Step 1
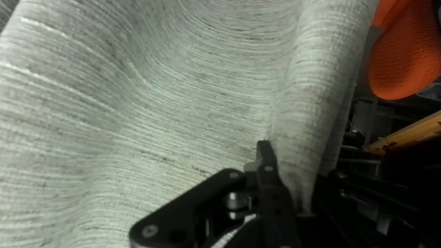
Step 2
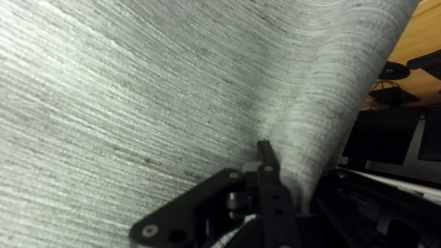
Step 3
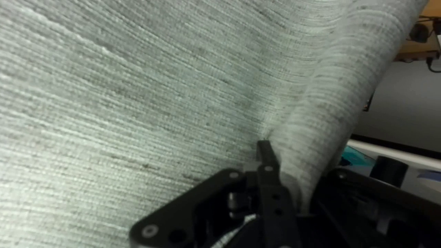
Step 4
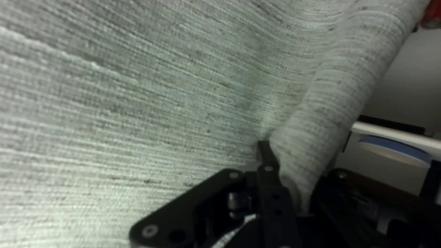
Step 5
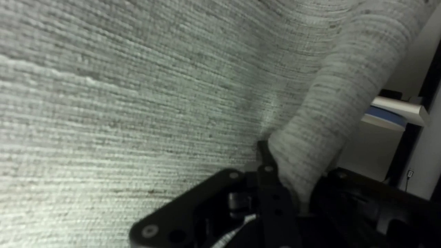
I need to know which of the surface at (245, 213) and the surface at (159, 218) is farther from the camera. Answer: the surface at (245, 213)
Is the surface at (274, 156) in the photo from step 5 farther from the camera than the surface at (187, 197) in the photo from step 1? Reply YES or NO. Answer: YES
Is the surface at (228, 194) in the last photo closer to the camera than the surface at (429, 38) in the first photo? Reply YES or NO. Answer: YES
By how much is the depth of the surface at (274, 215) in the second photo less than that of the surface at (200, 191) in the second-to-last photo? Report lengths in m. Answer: 0.022 metres
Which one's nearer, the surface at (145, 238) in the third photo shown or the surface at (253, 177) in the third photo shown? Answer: the surface at (145, 238) in the third photo shown
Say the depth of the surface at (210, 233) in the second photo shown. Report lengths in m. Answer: 0.108 metres
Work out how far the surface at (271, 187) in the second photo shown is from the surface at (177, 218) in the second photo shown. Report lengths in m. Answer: 0.039 metres
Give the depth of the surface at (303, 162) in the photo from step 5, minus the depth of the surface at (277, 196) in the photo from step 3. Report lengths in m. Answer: 0.029 metres
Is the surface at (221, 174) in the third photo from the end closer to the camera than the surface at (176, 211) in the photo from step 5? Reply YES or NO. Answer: NO
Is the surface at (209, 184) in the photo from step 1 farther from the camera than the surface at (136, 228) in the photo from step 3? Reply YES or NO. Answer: YES
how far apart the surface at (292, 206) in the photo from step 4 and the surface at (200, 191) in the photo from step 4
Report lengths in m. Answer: 0.038 metres
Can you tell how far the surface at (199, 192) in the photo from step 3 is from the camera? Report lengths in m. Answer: 0.107 metres
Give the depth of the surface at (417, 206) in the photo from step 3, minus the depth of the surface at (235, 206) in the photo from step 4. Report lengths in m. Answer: -0.025 metres
